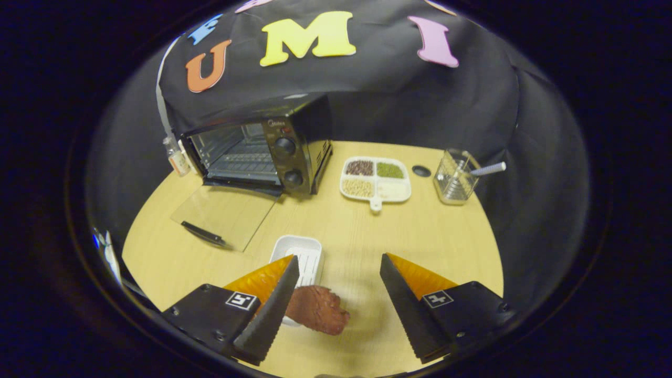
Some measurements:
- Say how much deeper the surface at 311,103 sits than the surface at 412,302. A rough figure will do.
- 0.22 m
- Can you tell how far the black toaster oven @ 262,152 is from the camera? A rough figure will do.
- 0.44 m
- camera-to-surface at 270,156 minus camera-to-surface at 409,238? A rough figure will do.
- 0.15 m
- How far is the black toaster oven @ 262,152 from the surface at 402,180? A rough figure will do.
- 0.39 m
